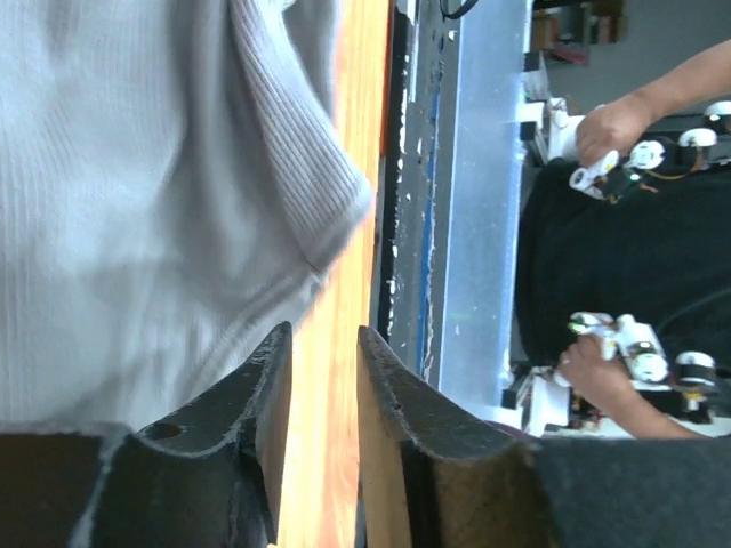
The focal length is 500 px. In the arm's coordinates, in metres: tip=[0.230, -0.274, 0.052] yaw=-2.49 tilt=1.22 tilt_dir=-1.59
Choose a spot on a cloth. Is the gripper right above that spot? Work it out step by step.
Cloth: at (103, 188)
Where the gripper would land: (206, 322)
Gap right in the picture ≈ -0.041 m
Gap up in the picture ≈ 0.042 m
Picture right, in the arm's axes = (cos(yaw), sin(yaw)) = (cos(-2.49), sin(-2.49)) = (-0.795, -0.606)
Picture up, in the arm's axes = (-sin(yaw), cos(yaw)) = (0.606, -0.795)
Move = gap right × picture right + gap up × picture up = -0.041 × (-0.795, -0.606) + 0.042 × (0.606, -0.795) = (0.058, -0.009) m
Goal = tip + move = (0.230, -0.274) + (0.058, -0.009) = (0.288, -0.283) m
Distance to move = √(0.058² + (-0.009)²) = 0.059 m
Lined up (within 0.02 m)? 0.059 ≥ 0.02, so no
